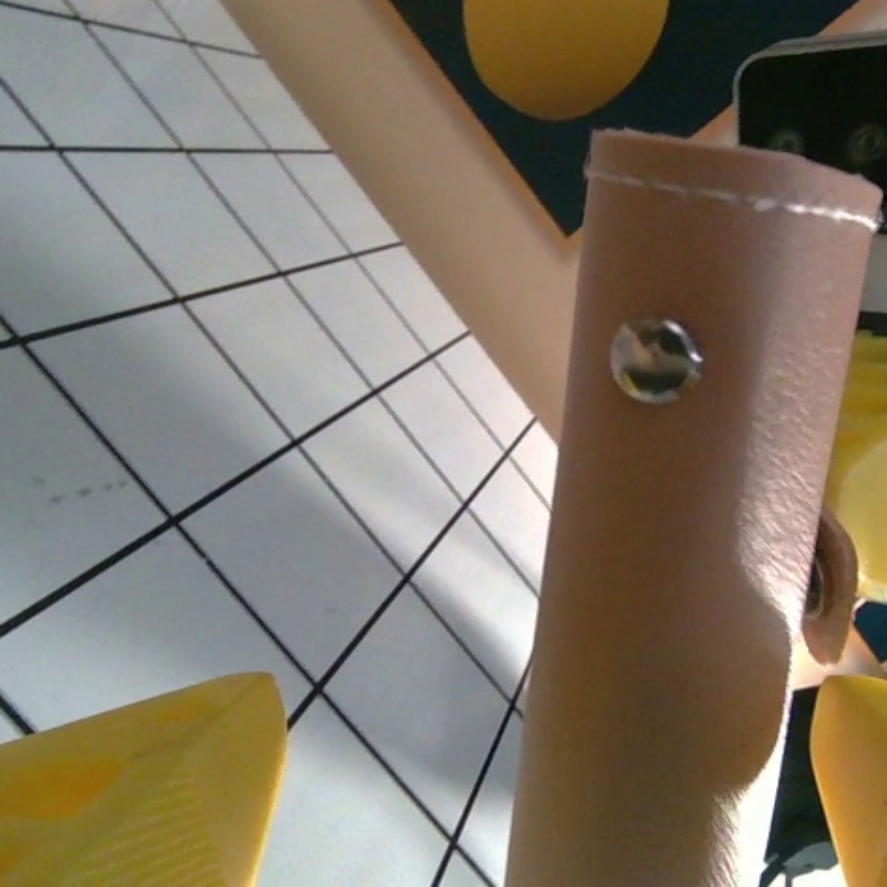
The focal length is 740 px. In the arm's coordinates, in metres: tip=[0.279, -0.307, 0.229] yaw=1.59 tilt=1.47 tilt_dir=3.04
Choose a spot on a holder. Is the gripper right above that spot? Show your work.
Holder: at (707, 512)
Spot straight below the gripper: (545, 711)
Error right in the image ≈ -0.014 m (measured in the arm's xy plane; from this camera angle, the point appears right of the landing spot)
Error up in the image ≈ 0.000 m
Image right, in the arm's axes = (cos(yaw), sin(yaw)) = (cos(1.59), sin(1.59)) = (-0.019, 1.000)
Image up, in the arm's axes = (-sin(yaw), cos(yaw)) = (-1.000, -0.019)
Move = error right × image right + error up × image up = -0.014 × (-0.019, 1.000) + 0.000 × (-1.000, -0.019) = (0.000, -0.014) m
New position = tip + move = (0.279, -0.307) + (0.000, -0.014) = (0.279, -0.321) m
Distance to move = √(0.000² + (-0.014)²) = 0.014 m
Lined up (within 0.02 m)? 0.014 < 0.02, so yes
